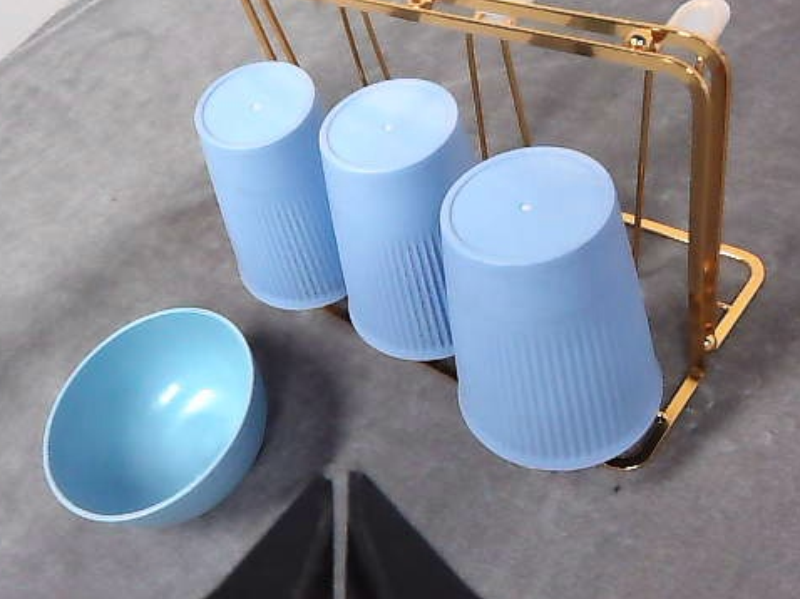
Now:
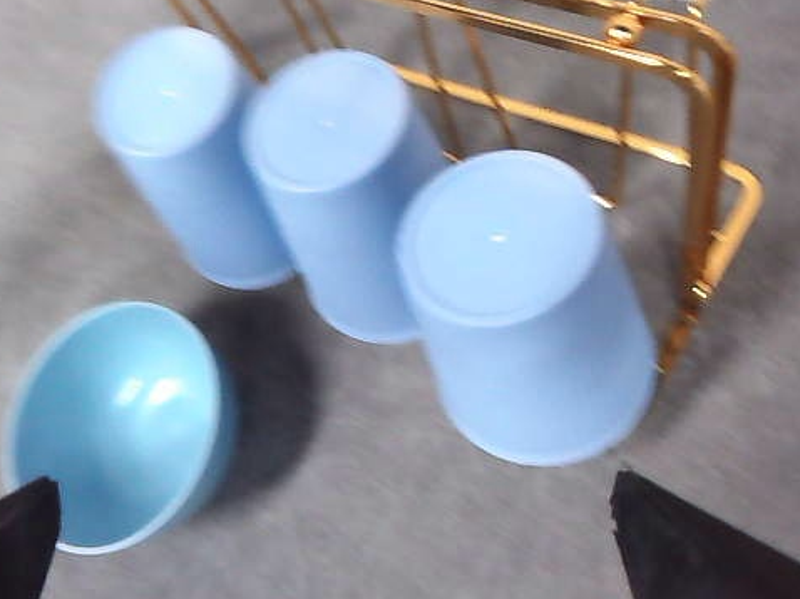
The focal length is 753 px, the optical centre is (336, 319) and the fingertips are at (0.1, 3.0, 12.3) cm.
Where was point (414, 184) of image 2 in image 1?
[457, 174]
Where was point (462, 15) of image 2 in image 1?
[510, 31]
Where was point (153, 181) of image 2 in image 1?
[230, 180]
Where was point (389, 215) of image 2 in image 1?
[433, 205]
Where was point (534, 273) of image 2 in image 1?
[554, 230]
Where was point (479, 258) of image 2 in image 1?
[507, 219]
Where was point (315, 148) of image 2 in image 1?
[376, 142]
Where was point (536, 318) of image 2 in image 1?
[552, 263]
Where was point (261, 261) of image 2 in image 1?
[311, 279]
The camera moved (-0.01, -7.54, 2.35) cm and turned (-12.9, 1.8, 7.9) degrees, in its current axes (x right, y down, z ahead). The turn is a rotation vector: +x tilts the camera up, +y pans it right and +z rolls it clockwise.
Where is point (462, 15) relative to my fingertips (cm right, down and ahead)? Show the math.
Same point in image 1: (510, 31)
Lens distortion: small
With the camera's turn undone = (510, 31) rotated by (12.9, -1.8, -7.9) degrees = (447, -206)
Disparity in y = -206 - 15 = -221 px
Pixels from centre = -206 - 319 = -525 px
Depth = (focal length · move down - pixels from centre · move ahead) / disparity = (753 · (-7.54) - (-525) · 2.35) / (-221) = (-5677.62 - (-1233.75)) / (-221) = -4443.87 / (-221) = 20.1 cm
Right of the camera = (x - centre x) · depth / focal length = (462 - 336) · 20.1 / 753 = 3.4 cm
Down from the camera = (y - centre y) · depth / focal length = (15 - 319) · 20.1 / 753 = -8.1 cm
From the fingertips = (right, down, depth) - fingertips = (3.4, -8.1, 20.1) - (0.1, 3.0, 12.3) = (3.3, -11.1, 7.8) cm
Between the fingers? no
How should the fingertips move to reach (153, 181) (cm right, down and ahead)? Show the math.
Same point in image 1: (230, 180)
Lens distortion: small
With the camera's turn undone = (230, 180) rotated by (12.9, -1.8, -7.9) degrees = (166, 12)
Disparity in y = 12 - 181 = -169 px
Pixels from centre = 12 - 319 = -307 px
Depth = (focal length · move down - pixels from centre · move ahead) / disparity = (753 · (-7.54) - (-307) · 2.35) / (-169) = (-5677.62 - (-721.45)) / (-169) = -4956.17 / (-169) = 29.3 cm
Right of the camera = (x - centre x) · depth / focal length = (153 - 336) · 29.3 / 753 = -7.1 cm
Down from the camera = (y - centre y) · depth / focal length = (181 - 319) · 29.3 / 753 = -5.4 cm
From the fingertips = (right, down, depth) - fingertips = (-7.1, -5.4, 29.3) - (0.1, 3.0, 12.3) = (-7.2, -8.4, 17.0) cm
Between the fingers? no
